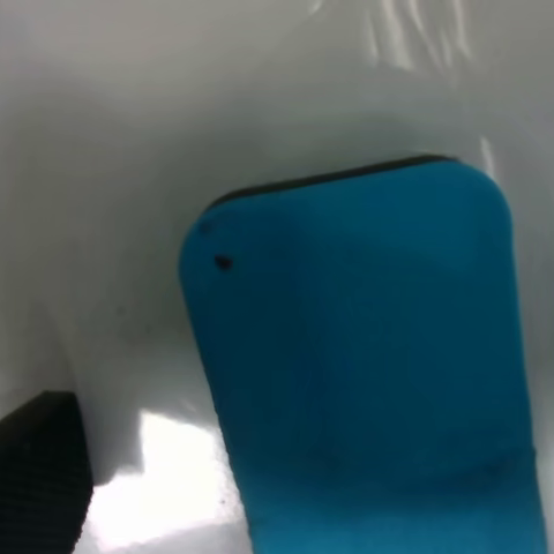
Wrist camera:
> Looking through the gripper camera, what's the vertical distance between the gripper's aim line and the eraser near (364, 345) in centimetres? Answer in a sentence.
In the tool frame, the up-or-down offset from the tool line to the eraser near (364, 345) is 2.4 cm up.
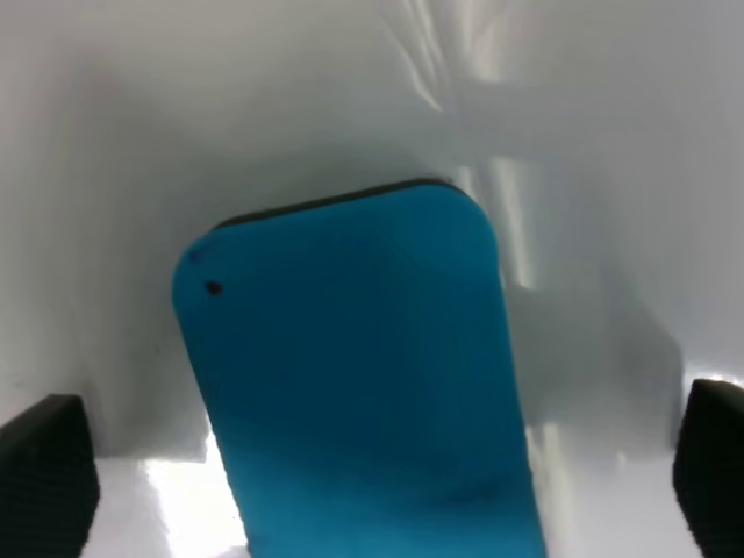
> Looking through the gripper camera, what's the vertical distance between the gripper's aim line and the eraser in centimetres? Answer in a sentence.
In the tool frame, the up-or-down offset from the tool line to the eraser is 1.9 cm up.
